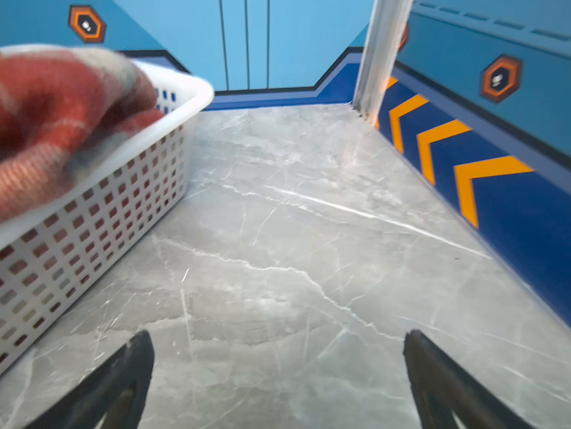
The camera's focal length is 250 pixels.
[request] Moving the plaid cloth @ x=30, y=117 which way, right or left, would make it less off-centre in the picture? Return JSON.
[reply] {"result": "right"}
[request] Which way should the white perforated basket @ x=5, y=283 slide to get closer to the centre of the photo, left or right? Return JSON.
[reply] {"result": "right"}
